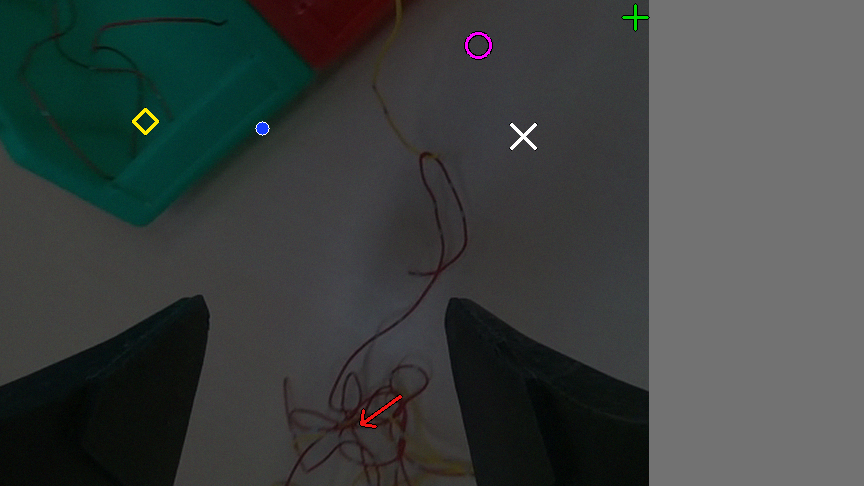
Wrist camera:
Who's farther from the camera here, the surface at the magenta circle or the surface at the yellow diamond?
The surface at the yellow diamond
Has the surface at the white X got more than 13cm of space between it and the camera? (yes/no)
Yes
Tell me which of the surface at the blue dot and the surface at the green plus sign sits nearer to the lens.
The surface at the green plus sign
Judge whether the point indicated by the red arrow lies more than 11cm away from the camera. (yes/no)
Yes
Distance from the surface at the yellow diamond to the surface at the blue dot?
7.1cm
